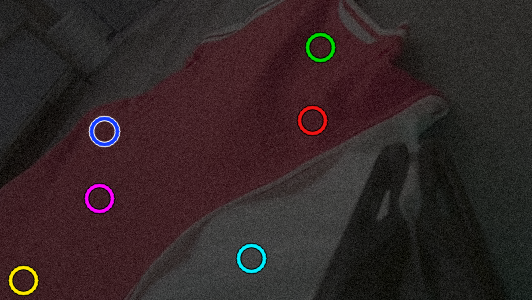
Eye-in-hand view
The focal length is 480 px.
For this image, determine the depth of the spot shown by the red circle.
approximately 224 mm
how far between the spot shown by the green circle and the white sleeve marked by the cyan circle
approximately 159 mm
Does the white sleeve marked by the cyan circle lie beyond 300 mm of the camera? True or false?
false
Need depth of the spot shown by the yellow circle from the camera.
approximately 338 mm
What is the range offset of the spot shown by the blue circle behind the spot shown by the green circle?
approximately 159 mm
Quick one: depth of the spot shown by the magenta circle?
approximately 341 mm
